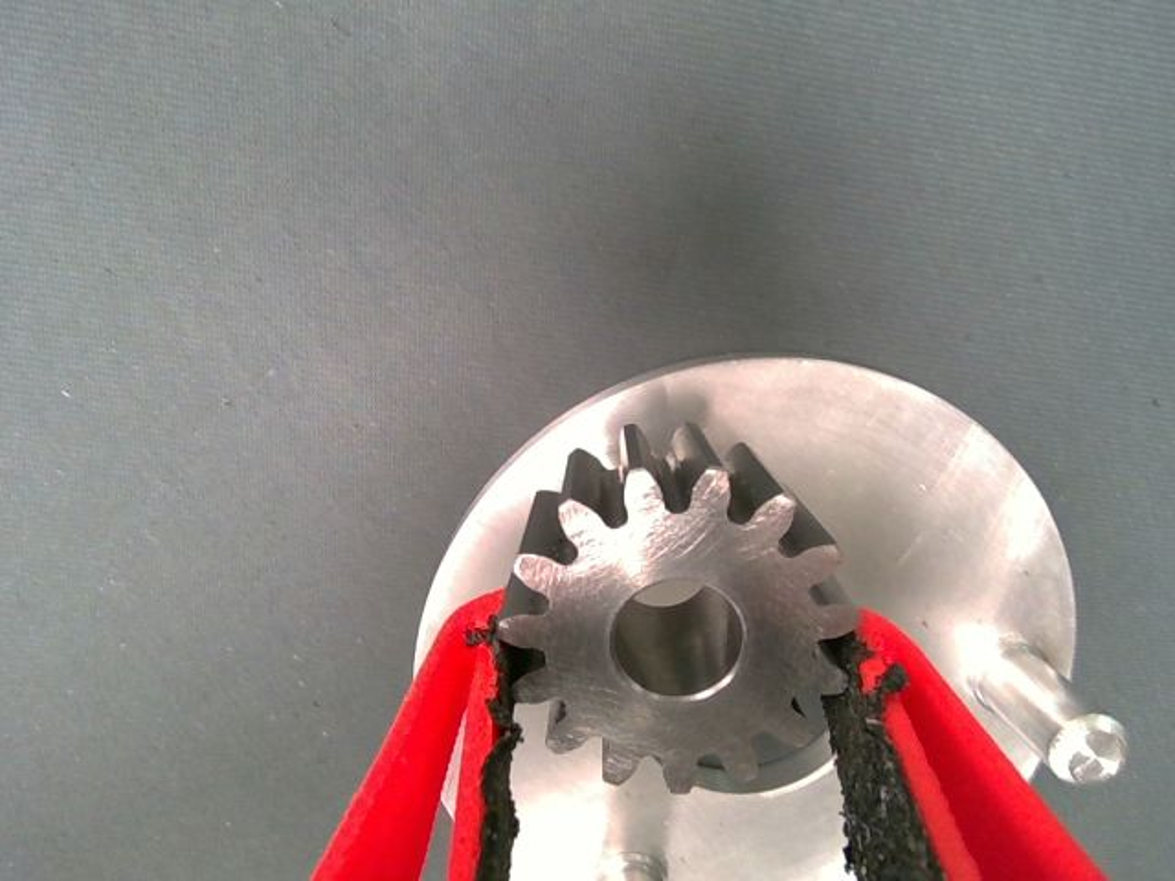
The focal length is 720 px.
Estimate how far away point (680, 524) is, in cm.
7.8
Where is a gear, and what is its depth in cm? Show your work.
Position in the image: (704, 670)
Edge pixels: (634, 772), (735, 446)
Size in the image = √((735 - 634)² + (772 - 446)²) = 341 px
Real size ≈ 4.5 cm
Depth = focal length × real size / size in the image = 720 × 4.5 / 341 = 9.5 cm
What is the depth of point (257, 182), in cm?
11.9
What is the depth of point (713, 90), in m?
0.12
